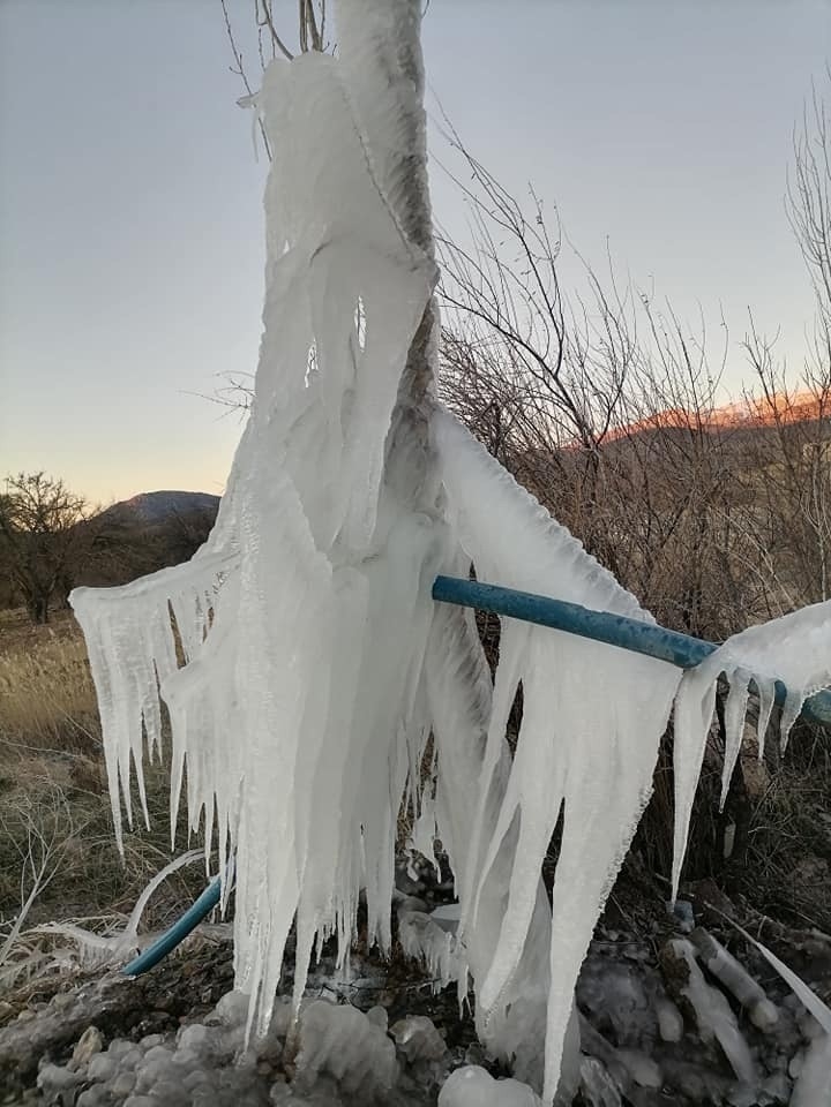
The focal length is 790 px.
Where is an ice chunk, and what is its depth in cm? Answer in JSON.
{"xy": [716, 1016], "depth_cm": 185.4}
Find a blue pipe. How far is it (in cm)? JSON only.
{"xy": [176, 931], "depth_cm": 211.0}
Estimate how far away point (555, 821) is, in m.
1.217
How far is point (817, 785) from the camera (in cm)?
293.3
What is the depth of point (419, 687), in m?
1.437
